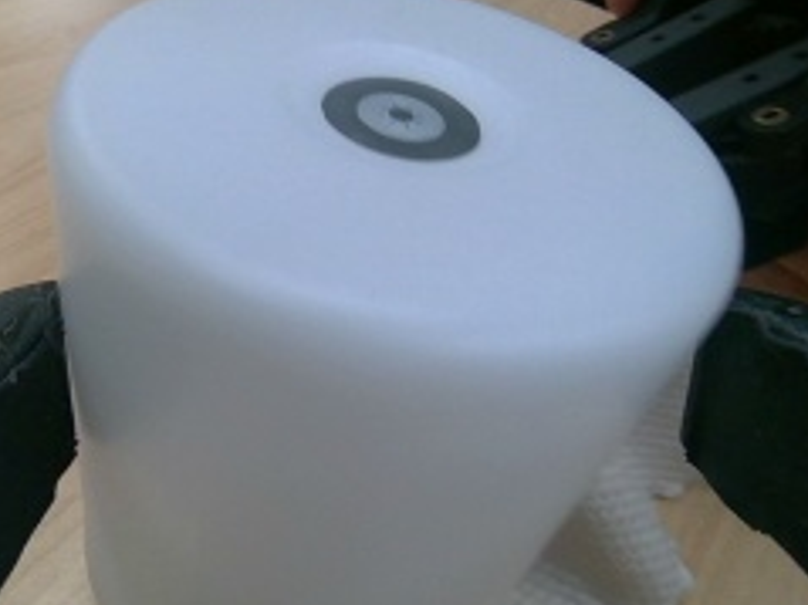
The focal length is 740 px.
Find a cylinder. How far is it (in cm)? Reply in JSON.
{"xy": [349, 322], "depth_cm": 5.9}
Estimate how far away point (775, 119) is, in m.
0.130
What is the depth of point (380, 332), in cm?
5.9
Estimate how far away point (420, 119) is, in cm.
7.8
